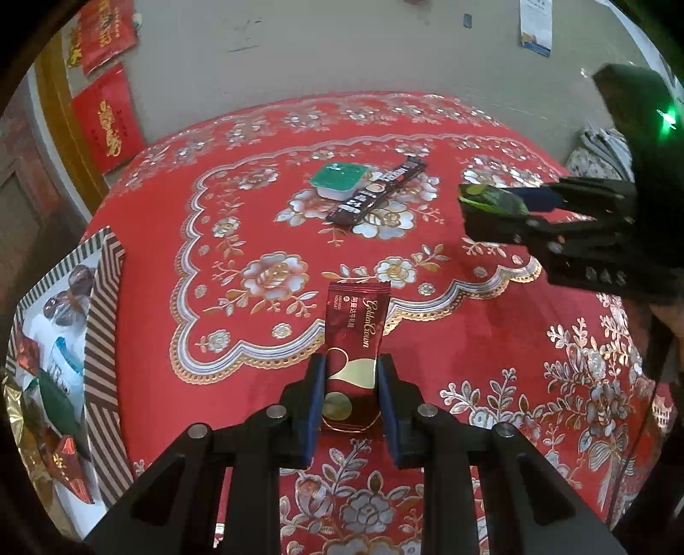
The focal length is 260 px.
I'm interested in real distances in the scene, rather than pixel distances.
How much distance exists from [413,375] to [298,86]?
62.9cm

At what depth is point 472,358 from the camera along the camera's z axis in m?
0.149

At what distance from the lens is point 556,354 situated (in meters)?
0.146

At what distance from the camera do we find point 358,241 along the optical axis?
0.203 meters

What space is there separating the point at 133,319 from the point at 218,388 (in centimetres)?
10.7

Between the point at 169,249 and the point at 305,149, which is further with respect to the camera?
the point at 305,149

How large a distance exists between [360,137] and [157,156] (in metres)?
0.386

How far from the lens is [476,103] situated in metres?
0.572

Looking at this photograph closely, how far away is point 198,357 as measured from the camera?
0.482 ft

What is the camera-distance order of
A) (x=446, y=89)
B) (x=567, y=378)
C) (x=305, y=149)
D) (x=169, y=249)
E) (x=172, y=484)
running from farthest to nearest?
(x=446, y=89) > (x=305, y=149) > (x=169, y=249) > (x=567, y=378) > (x=172, y=484)

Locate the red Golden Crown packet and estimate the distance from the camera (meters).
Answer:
[355, 333], 0.128 meters

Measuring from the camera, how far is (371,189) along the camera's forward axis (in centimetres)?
22.8

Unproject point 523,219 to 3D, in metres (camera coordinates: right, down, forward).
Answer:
(0.097, -0.041, 0.118)

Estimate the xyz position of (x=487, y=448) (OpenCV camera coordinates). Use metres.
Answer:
(0.042, 0.047, 0.061)

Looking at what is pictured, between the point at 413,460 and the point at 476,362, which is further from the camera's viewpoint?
the point at 476,362

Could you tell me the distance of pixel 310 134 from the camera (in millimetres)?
331

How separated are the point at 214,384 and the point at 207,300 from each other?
6.4 cm

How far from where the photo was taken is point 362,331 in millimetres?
129
